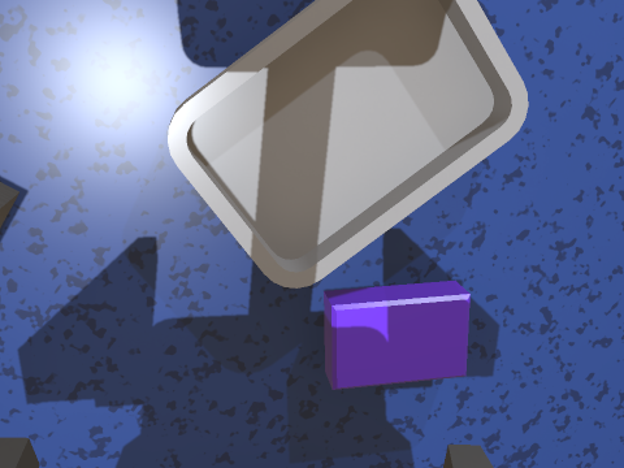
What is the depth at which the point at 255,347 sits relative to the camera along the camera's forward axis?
0.217 m

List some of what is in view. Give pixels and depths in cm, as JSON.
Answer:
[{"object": "block", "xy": [395, 334], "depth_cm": 20.8}, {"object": "tray", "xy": [346, 126], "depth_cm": 19.9}]

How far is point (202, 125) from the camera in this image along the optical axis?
0.627 ft

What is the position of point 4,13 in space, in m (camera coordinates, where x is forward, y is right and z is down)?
(0.177, -0.084, -0.060)

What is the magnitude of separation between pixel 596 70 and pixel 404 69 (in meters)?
0.064

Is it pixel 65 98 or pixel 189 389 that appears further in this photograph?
pixel 189 389

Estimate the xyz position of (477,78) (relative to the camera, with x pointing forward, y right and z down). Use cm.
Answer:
(20.2, 5.1, -4.8)

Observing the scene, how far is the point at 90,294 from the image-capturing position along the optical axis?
202 millimetres

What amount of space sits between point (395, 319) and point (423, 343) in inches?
0.52

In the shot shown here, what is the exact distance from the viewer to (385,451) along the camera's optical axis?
0.237 metres

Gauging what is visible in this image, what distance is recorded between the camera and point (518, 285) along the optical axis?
8.96 inches

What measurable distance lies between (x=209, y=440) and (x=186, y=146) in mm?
104

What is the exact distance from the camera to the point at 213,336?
213mm

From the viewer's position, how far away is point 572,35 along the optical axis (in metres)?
0.207

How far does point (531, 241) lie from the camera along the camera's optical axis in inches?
8.81

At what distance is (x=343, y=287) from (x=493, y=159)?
0.064 m
